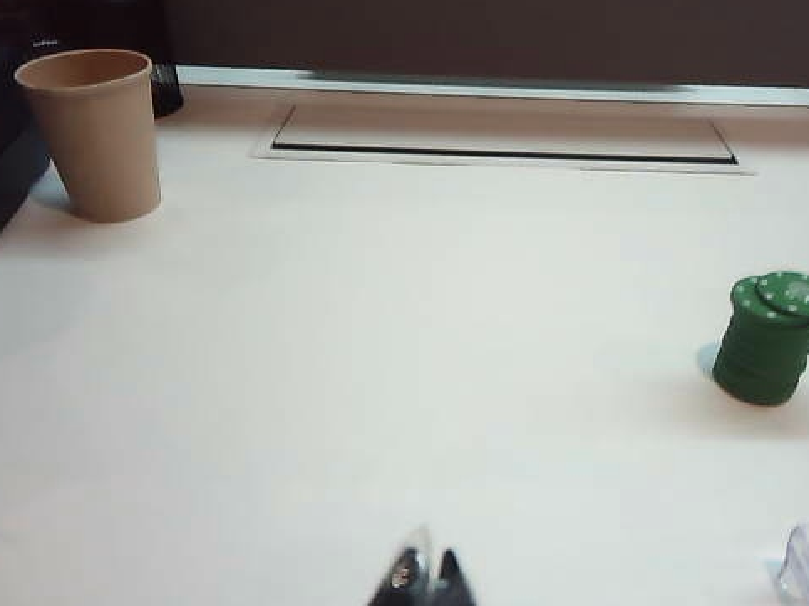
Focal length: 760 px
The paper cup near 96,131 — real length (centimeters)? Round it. Approx. 11 cm
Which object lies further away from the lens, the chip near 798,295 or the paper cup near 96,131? The paper cup
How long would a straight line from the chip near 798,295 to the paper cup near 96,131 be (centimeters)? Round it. Approx. 40 cm
